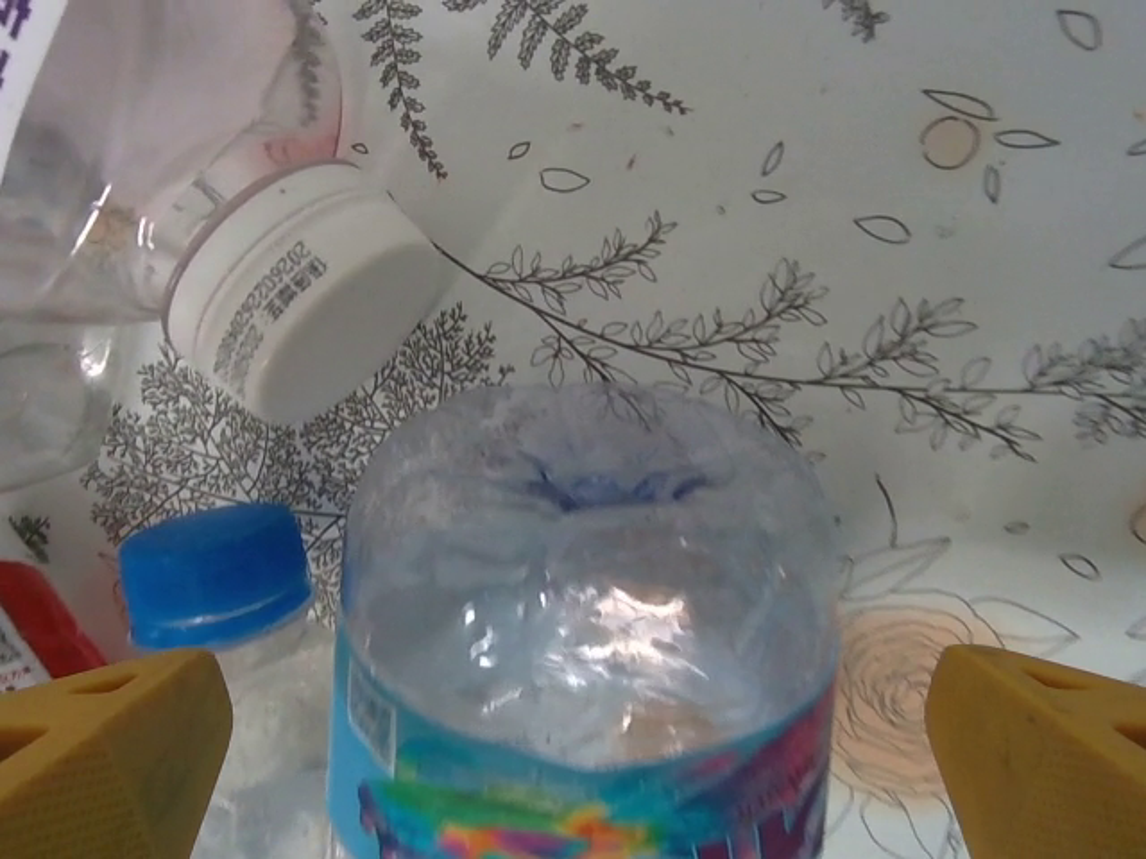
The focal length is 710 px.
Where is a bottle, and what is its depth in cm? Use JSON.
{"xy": [586, 652], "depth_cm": 8.7}
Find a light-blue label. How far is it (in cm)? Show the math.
Location: (419, 791)
Opposite edges: (333, 745), (826, 779)
Span in the image = √((826 - 333)² + (779 - 745)²) = 494 px
True span ≈ 6.8 cm
Depth = focal length · true span / span in the image = 710 · 6.8 / 494 = 9.8 cm
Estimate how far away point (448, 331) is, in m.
0.131
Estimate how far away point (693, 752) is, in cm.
8.4
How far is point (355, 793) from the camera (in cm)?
9.7
